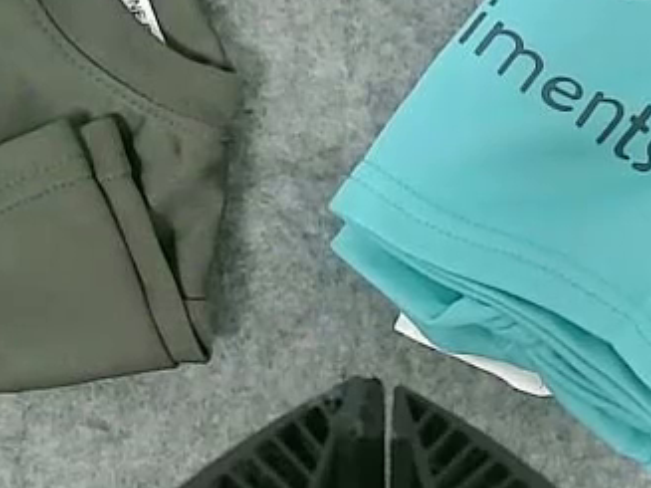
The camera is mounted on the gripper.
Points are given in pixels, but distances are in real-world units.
straight-line distance point <375, 124> to point <279, 178>	4 centimeters
deeper of point <174, 347> and point <319, 419>	point <174, 347>
3D dist point <281, 100> to point <152, 120>	4 centimeters
d(point <319, 419>, point <36, 451>)	19 centimeters
